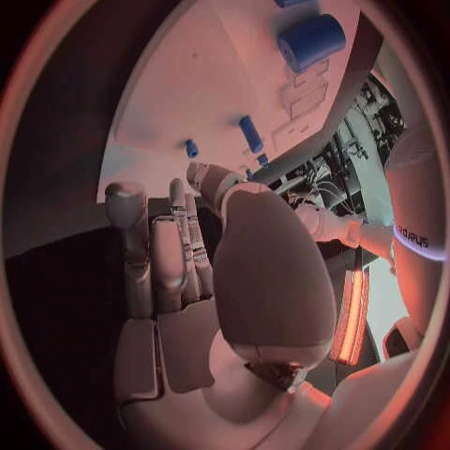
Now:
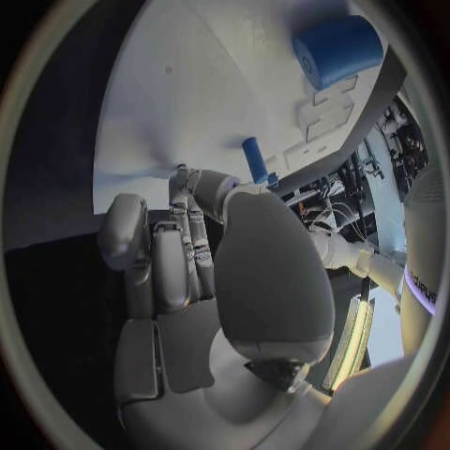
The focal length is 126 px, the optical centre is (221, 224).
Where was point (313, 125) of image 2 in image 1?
[296, 103]
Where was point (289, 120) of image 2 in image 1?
[275, 102]
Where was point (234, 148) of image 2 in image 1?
[233, 126]
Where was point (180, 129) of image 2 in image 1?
[191, 106]
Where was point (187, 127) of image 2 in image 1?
[196, 105]
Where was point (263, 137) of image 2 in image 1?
[255, 117]
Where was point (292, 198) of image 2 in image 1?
[281, 185]
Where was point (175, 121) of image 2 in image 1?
[189, 98]
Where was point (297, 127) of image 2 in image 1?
[283, 108]
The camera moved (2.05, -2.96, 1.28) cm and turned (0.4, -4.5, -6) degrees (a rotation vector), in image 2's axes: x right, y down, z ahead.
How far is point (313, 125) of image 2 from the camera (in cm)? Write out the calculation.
Same point in image 1: (296, 103)
Lens distortion: too large to triangulate
Estimated depth ≈ 9.9 cm
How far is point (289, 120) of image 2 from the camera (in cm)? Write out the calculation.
Same point in image 1: (275, 102)
Lens distortion: too large to triangulate
Estimated depth ≈ 11.6 cm
